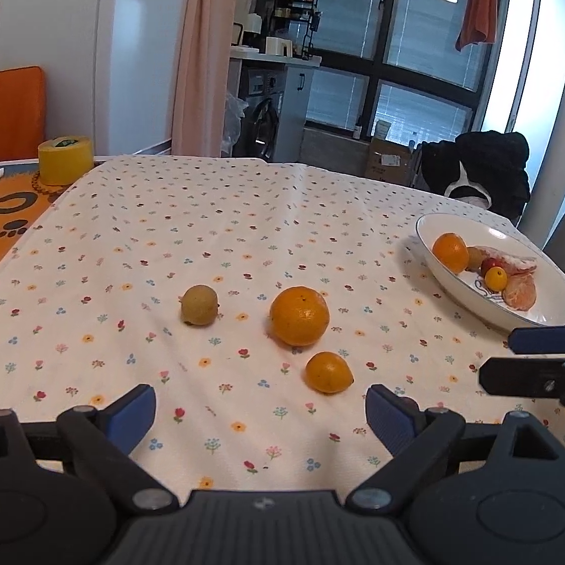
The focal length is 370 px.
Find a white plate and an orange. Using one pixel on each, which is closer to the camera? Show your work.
White plate: pixel (557, 304), depth: about 31.5 cm
Orange: pixel (298, 313), depth: about 23.4 cm
Compare the depths: 23.4 < 31.5
Answer: orange
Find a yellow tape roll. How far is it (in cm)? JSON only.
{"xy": [66, 156], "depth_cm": 40.8}
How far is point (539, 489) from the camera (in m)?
0.050
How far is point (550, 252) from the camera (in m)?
1.067
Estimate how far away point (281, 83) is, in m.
1.880
